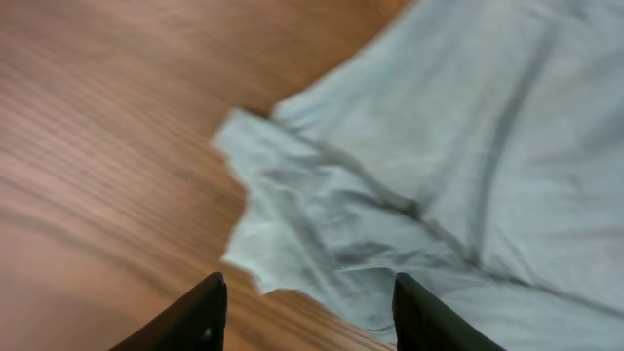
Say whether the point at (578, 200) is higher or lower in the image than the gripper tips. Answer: Higher.
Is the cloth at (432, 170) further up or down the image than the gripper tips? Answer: Up.
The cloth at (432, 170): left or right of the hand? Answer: Right.
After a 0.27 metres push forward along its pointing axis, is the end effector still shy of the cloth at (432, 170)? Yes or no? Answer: No.
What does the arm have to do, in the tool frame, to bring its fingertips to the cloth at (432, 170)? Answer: 0.085 metres right, 0.022 metres down, 0.131 metres forward.
